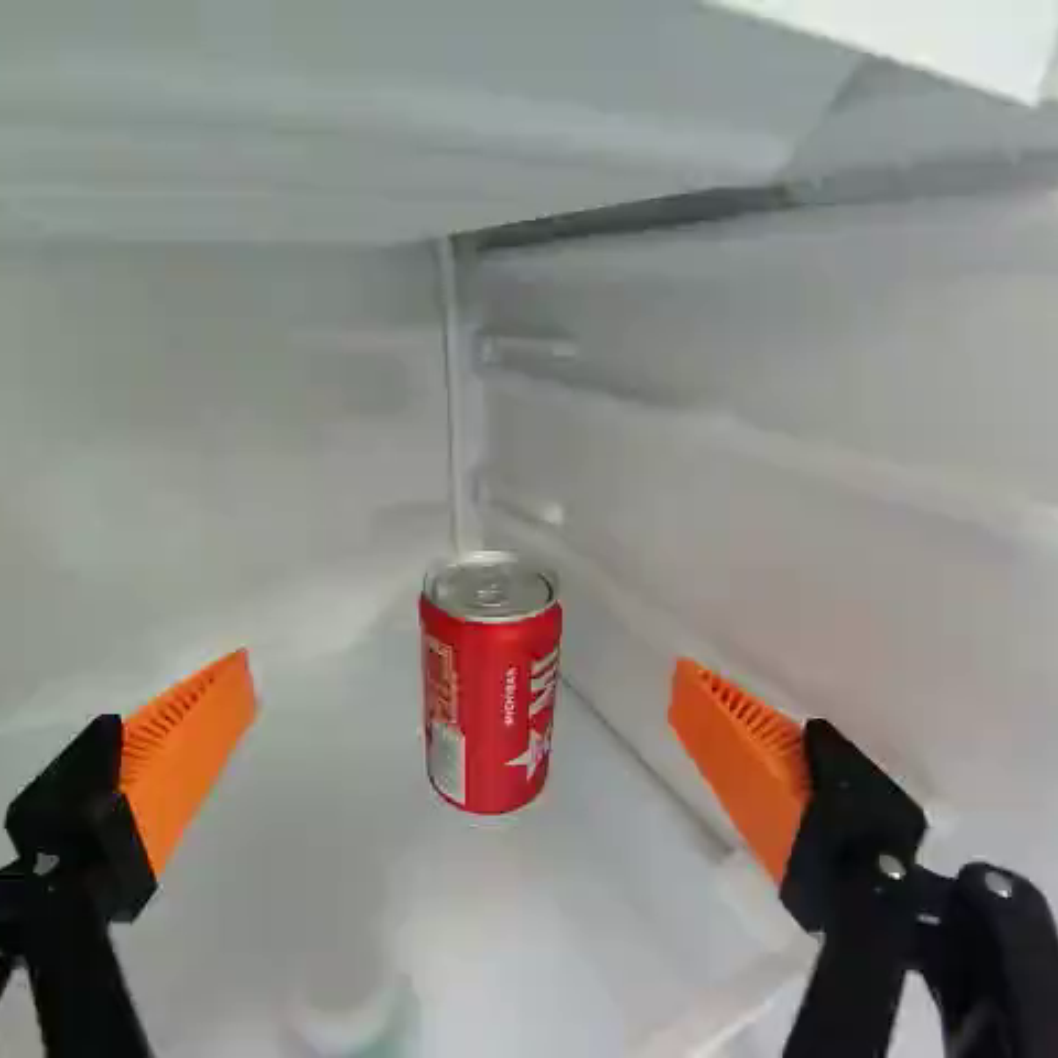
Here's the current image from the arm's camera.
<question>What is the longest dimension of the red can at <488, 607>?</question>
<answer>Along its longest axis, the red can at <488, 607> measures 4.3in.</answer>
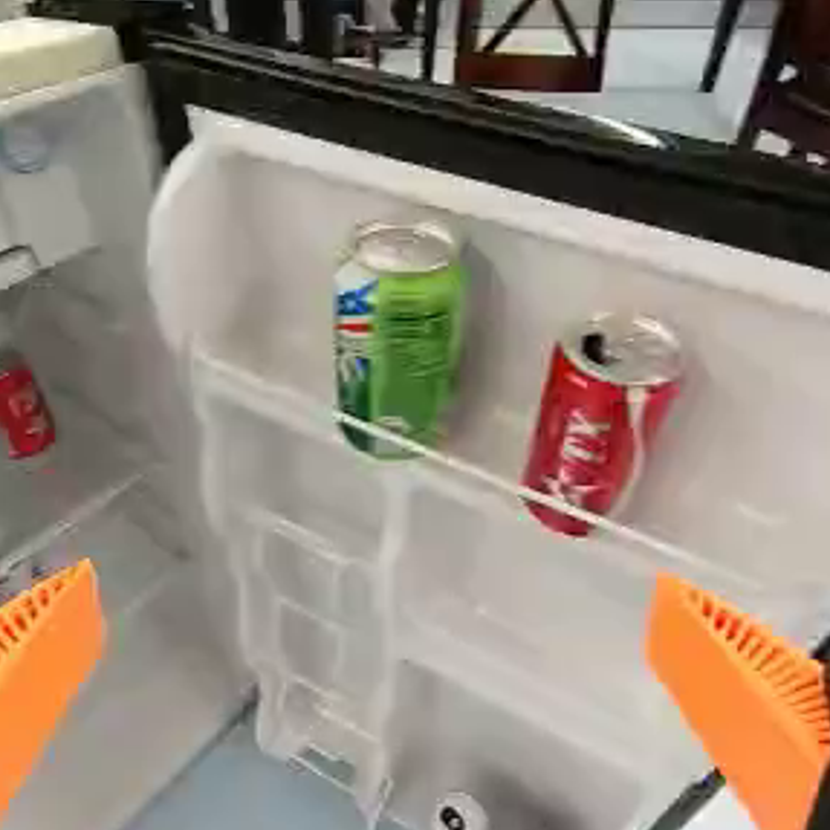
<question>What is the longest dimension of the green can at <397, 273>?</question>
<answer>Along its longest axis, the green can at <397, 273> measures 4.1in.</answer>
